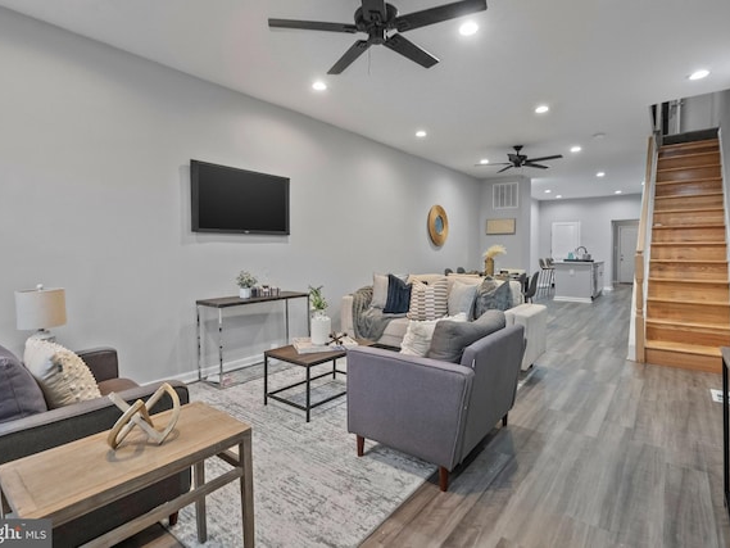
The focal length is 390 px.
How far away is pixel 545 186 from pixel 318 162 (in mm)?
7277

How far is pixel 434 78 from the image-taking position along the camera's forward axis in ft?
12.6

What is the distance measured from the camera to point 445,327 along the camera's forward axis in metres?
2.22

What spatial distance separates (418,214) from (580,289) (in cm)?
464

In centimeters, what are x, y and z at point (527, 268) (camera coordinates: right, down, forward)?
(375, -12, 897)

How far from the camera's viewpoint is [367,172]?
593 cm

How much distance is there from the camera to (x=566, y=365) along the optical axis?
14.4 ft

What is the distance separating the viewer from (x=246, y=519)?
1535mm

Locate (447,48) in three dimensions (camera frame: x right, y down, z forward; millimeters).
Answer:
(681, -1865, 3241)

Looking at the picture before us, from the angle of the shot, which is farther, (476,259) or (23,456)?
(476,259)

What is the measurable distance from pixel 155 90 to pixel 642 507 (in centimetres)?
464

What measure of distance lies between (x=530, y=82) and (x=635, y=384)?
3.13 meters

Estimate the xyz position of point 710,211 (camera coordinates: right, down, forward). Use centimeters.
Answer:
(471, -86, 527)

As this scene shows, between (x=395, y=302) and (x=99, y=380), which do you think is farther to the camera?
(x=395, y=302)

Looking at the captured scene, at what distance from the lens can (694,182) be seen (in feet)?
18.8

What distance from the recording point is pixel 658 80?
12.5ft

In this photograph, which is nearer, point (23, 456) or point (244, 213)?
point (23, 456)

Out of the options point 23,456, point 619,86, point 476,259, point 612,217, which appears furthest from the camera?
point 612,217

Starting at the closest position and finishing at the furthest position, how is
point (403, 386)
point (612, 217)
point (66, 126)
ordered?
point (403, 386) → point (66, 126) → point (612, 217)

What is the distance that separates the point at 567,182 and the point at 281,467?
31.6ft

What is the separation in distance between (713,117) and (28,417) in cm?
954

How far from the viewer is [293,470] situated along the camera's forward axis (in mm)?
2356

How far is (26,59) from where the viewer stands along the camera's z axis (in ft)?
9.50
